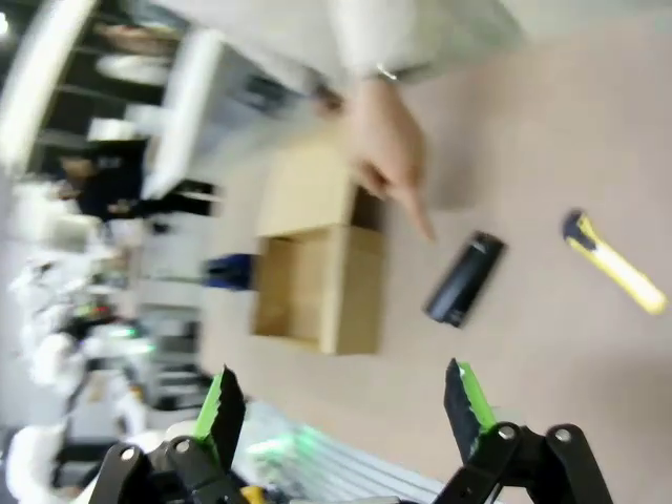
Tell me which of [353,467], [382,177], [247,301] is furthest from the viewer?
[247,301]

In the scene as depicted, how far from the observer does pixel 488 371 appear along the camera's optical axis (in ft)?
1.35

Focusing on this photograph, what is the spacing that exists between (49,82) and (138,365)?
5.54 meters

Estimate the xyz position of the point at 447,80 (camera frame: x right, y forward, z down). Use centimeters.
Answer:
(16.7, 51.0, -27.1)

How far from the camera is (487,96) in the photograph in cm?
45.3

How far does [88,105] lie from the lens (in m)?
5.08

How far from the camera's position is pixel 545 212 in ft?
1.25

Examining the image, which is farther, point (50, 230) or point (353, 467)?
point (50, 230)

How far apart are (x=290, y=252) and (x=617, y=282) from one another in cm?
56.8

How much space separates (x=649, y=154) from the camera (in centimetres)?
28.5

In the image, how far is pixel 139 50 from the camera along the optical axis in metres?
4.24

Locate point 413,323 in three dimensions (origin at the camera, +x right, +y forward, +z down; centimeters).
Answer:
(10.6, 51.2, 8.5)

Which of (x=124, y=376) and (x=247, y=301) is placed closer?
(x=247, y=301)

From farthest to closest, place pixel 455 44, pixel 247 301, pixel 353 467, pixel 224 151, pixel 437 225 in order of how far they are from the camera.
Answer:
pixel 224 151 → pixel 247 301 → pixel 353 467 → pixel 455 44 → pixel 437 225

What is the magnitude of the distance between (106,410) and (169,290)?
9.049 feet

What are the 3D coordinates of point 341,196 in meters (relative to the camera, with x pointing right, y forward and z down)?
(0.009, 0.538, -0.093)

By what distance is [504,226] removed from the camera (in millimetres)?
422

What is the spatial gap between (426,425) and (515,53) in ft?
1.69

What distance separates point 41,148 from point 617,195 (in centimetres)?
684.1

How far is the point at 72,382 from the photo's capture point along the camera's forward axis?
2.640 ft

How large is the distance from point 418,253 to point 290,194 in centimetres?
25.4

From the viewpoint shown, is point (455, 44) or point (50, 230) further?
point (50, 230)

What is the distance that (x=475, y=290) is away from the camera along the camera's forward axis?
423 millimetres
